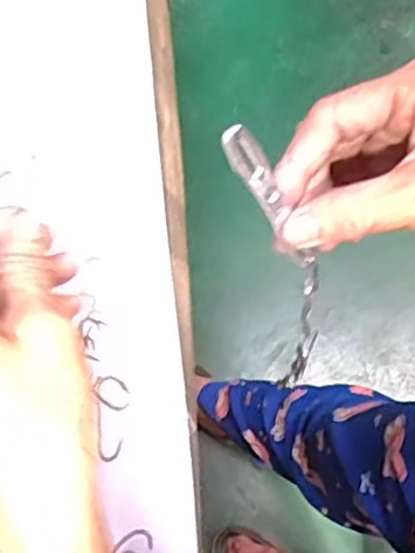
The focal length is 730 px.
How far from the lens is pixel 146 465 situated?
411 mm

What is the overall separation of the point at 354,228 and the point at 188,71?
4.240 feet

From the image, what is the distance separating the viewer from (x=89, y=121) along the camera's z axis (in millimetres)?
475

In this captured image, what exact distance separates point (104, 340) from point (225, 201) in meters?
0.994

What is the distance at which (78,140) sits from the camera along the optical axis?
0.471 metres

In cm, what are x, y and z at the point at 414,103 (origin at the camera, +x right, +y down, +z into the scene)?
(7.5, -6.2, 25.4)

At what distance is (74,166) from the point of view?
464 mm

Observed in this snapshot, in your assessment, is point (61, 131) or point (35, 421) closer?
point (35, 421)

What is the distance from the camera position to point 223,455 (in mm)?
1141

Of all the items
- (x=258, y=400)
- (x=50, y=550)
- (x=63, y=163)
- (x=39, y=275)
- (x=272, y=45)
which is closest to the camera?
(x=50, y=550)

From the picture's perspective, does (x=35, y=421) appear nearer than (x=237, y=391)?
Yes

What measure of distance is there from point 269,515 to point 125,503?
76.7 cm

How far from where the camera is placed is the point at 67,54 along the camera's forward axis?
49.2 centimetres

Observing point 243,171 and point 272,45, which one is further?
point 272,45

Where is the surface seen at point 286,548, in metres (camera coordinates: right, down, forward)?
(0.118, 0.394, 1.102)

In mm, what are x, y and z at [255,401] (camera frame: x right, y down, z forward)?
(64, 161, 969)

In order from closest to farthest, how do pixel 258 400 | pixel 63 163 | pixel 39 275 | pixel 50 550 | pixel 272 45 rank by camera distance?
pixel 50 550
pixel 39 275
pixel 63 163
pixel 258 400
pixel 272 45

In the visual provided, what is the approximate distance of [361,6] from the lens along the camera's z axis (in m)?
1.414

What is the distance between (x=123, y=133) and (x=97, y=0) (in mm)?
105

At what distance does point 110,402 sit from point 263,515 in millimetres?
769

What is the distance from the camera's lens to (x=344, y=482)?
70.6cm

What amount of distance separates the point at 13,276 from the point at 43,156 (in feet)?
0.669

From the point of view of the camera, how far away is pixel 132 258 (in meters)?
0.445
